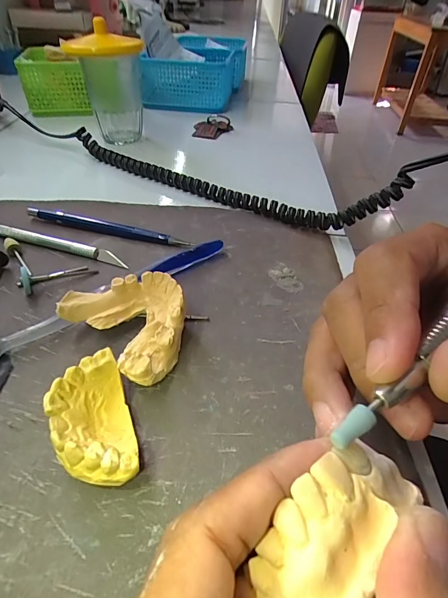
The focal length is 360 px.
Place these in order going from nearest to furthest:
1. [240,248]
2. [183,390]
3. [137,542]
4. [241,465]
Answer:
[137,542] → [241,465] → [183,390] → [240,248]

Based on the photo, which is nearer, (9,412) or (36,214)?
(9,412)

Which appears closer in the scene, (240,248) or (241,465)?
(241,465)

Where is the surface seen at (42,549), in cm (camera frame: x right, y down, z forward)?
(-6.5, 9.0, 12.9)

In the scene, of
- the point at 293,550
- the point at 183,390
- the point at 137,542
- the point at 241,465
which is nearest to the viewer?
the point at 293,550

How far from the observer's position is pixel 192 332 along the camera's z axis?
8.18 inches

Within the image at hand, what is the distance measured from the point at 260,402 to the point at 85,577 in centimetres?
9.6

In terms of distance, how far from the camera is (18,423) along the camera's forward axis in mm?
164

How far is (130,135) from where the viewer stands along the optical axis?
1.407 feet

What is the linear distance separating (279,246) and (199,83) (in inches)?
14.23

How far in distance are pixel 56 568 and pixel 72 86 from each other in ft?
1.76

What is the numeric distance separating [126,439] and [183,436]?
0.083 feet

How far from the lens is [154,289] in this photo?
0.680 feet

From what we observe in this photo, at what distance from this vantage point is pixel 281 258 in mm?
265

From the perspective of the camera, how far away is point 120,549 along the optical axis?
0.13m

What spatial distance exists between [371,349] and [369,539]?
4.7cm

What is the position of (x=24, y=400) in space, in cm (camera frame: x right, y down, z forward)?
(-9.6, 4.9, 17.3)

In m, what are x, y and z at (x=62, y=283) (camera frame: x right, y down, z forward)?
(-0.106, -0.010, 0.235)

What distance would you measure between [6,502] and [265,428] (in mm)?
110

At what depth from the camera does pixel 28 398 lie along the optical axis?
0.17 meters

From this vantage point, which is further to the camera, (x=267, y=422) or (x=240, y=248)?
(x=240, y=248)

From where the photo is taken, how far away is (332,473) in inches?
3.55

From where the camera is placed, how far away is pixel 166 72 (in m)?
0.50
